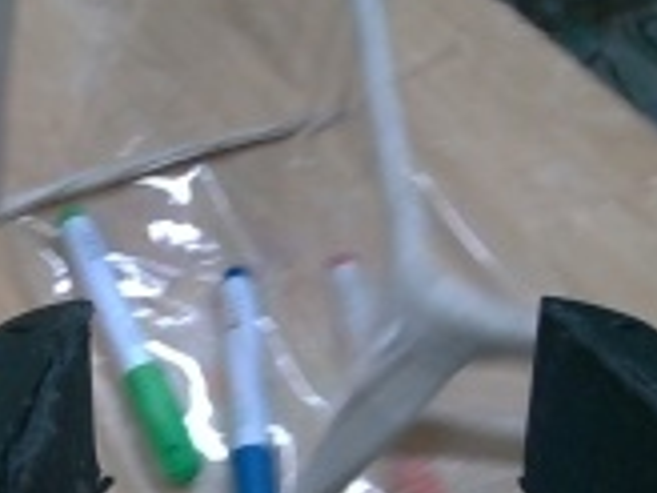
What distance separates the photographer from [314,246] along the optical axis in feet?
1.339

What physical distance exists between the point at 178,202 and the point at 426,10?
0.815 feet

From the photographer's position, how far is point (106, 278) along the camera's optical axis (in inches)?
13.69

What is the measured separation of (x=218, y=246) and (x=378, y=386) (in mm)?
263

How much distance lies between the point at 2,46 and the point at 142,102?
162mm

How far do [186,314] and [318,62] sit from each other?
0.664 feet

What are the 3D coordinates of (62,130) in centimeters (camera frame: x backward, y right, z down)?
(-42.1, -13.1, -5.7)

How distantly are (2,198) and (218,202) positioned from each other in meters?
0.100

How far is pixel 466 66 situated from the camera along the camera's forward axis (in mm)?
541

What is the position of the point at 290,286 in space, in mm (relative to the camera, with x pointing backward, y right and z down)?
(-388, -18, 18)

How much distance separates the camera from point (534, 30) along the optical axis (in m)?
0.591

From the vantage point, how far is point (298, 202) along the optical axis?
1.399ft

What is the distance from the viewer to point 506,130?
0.505m

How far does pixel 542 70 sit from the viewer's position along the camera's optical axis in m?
0.556

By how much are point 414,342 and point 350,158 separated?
1.087ft

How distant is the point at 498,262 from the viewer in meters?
0.432

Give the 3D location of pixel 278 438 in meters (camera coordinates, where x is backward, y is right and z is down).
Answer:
(-0.332, -0.020, 0.074)

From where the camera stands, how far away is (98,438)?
0.316m
